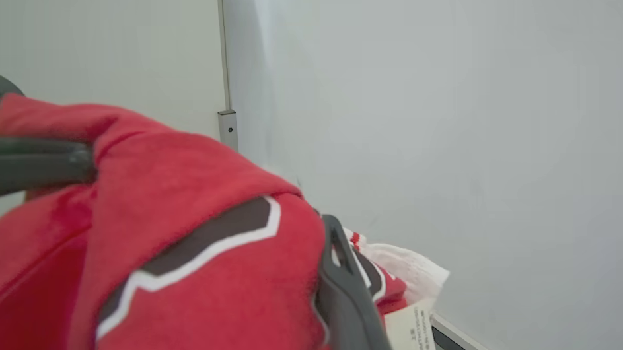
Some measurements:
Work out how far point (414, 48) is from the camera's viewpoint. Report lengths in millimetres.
about 561 millimetres
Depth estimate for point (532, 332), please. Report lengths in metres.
about 0.504 metres
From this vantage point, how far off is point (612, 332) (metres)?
about 0.409 metres
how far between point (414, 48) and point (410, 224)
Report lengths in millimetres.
about 331 millimetres
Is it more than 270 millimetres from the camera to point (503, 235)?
yes
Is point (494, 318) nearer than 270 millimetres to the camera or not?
no
